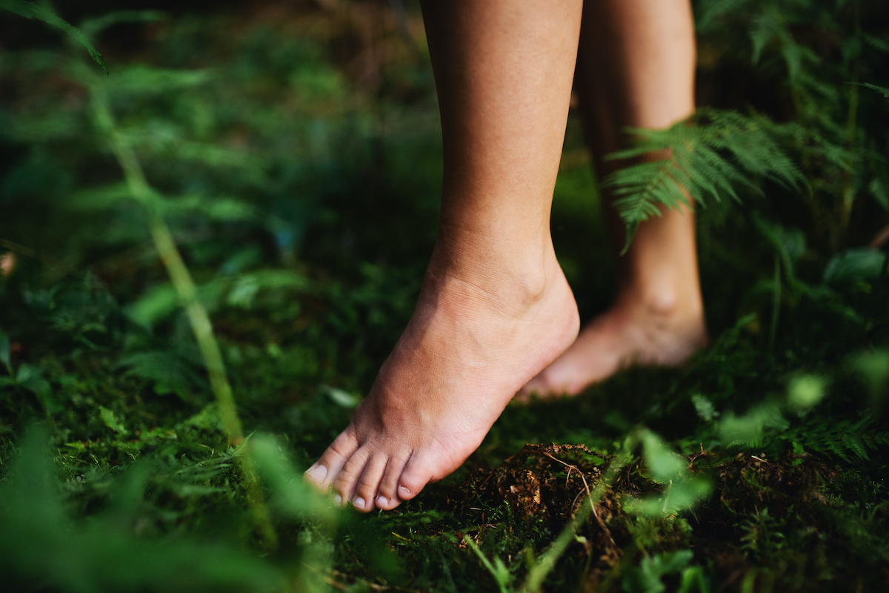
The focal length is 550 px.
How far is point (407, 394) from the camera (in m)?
0.216
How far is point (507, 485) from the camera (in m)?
0.197
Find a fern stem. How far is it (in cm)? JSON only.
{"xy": [190, 304], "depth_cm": 29.6}
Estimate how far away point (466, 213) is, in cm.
20.6
